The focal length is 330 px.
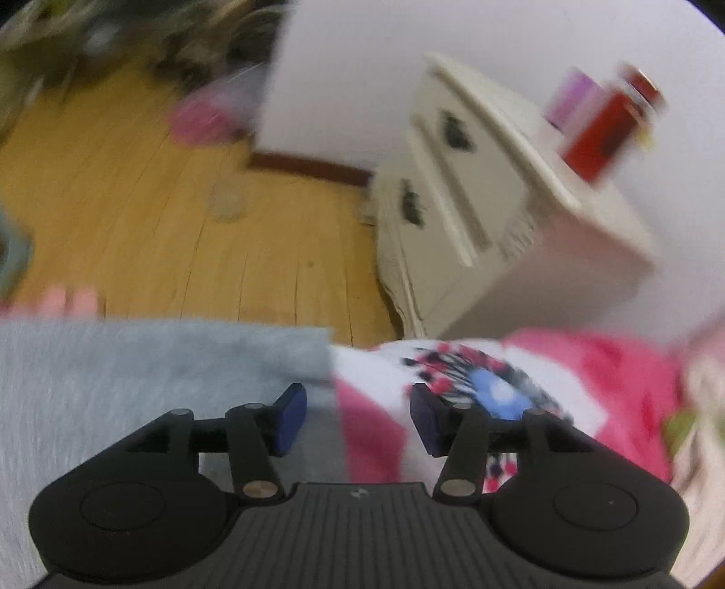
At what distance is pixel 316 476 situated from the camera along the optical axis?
0.426 feet

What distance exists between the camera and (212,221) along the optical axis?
83.1 centimetres

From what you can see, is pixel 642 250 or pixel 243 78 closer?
pixel 642 250

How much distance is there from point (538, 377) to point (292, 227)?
0.808 metres

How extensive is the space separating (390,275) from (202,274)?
440 millimetres

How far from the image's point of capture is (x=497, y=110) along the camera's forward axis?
46.1cm

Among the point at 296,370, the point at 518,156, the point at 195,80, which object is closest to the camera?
the point at 296,370

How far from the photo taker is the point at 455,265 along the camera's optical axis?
554mm

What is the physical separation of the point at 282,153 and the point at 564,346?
1006 millimetres

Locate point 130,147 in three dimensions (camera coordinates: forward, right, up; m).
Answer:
(0.862, -0.768, 0.552)

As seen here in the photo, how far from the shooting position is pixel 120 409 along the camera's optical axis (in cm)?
12.0

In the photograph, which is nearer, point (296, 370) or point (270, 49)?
point (296, 370)

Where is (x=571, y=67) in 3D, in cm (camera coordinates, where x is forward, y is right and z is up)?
(70.0, 65.0, 75.3)

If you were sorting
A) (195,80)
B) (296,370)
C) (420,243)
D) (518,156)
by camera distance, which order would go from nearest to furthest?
(296,370), (518,156), (420,243), (195,80)

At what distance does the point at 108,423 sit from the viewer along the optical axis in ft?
0.382

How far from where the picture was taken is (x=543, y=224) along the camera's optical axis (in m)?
0.404

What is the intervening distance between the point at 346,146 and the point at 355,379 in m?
0.996

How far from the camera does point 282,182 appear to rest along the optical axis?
1.004 meters

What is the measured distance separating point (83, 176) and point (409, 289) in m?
1.024

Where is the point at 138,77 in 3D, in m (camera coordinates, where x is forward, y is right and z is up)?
(1.116, -1.082, 1.148)

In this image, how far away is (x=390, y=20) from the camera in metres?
0.661

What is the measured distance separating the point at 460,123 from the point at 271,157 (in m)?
0.677

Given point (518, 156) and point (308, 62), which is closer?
point (518, 156)
